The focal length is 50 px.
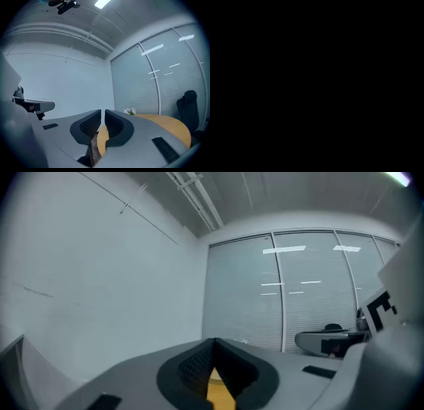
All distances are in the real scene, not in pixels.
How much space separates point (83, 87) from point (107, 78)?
811 millimetres

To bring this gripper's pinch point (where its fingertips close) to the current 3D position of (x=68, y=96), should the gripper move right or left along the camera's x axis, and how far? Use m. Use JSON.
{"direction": "left", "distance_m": 0.755}

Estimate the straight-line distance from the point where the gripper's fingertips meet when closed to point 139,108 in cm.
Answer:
110.8

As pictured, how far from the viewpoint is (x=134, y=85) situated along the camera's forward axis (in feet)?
3.272

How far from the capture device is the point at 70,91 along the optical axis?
3.054ft

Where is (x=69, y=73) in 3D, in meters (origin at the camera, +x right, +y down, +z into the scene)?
(-0.807, -0.230, 0.979)

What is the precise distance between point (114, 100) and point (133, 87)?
1.979 feet

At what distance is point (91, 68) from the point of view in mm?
1375

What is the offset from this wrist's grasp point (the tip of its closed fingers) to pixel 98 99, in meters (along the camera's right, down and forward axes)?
(-0.172, 0.361, 1.204)

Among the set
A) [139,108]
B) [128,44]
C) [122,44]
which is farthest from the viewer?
[122,44]

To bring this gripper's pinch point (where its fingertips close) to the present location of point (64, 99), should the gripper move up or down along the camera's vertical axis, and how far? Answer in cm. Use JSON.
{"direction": "down", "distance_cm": 25.6}

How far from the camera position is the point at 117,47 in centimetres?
140.3

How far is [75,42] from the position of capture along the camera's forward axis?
117.2cm

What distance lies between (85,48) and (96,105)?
5.873 ft

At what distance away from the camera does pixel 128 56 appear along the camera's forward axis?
44.47 inches

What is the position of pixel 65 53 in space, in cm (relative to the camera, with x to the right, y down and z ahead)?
(-101.8, -77.3, 95.2)

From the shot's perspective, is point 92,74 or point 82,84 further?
point 92,74

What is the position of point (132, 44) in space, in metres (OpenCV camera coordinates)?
(0.720, -1.037, 0.992)

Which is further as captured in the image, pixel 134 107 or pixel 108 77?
pixel 108 77

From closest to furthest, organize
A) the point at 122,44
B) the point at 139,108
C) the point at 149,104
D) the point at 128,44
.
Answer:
the point at 149,104 → the point at 139,108 → the point at 128,44 → the point at 122,44

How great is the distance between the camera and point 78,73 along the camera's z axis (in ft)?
3.637

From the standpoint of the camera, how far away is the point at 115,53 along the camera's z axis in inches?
56.66

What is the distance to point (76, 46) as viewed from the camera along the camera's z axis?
117.8 cm

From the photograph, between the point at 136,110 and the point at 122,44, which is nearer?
the point at 136,110

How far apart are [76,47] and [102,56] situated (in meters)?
0.946

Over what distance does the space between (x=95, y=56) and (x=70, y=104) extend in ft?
5.313

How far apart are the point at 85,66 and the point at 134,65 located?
1244 mm
